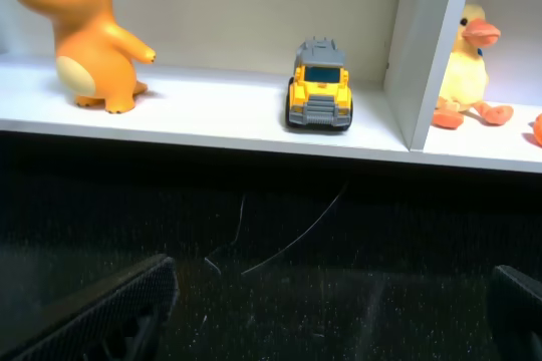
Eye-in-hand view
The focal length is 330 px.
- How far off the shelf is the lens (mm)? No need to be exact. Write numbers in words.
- one hundred forty-three millimetres
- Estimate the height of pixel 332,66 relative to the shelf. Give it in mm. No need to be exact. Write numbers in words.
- sixty-one millimetres
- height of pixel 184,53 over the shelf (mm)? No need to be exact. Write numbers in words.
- sixteen millimetres
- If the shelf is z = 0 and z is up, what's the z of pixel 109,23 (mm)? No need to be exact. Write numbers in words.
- seventy-eight millimetres
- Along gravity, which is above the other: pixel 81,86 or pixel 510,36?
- pixel 510,36
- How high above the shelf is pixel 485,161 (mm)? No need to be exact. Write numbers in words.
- zero millimetres
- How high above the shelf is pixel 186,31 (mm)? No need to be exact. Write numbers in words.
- forty-five millimetres
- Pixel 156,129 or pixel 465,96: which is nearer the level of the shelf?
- pixel 156,129
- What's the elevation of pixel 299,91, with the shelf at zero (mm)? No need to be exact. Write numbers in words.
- thirty-nine millimetres
